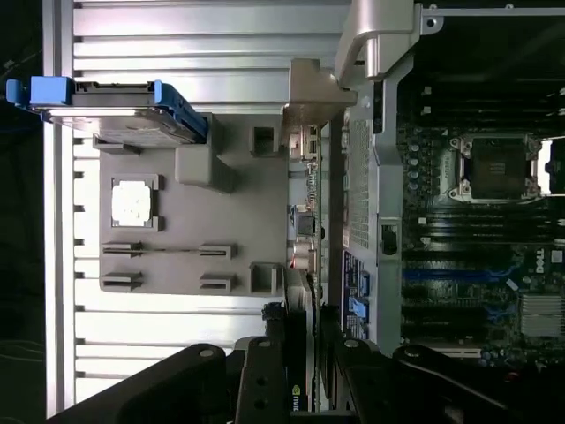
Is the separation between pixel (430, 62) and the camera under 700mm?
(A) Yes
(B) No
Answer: A
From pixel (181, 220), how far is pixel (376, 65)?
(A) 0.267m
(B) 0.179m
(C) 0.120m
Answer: A
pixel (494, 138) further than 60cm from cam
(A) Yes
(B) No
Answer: B
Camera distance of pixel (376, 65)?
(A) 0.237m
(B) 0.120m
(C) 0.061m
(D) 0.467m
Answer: A
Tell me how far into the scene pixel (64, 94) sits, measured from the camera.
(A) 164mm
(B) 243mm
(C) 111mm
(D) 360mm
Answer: B
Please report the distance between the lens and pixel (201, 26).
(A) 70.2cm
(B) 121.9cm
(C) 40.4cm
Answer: C
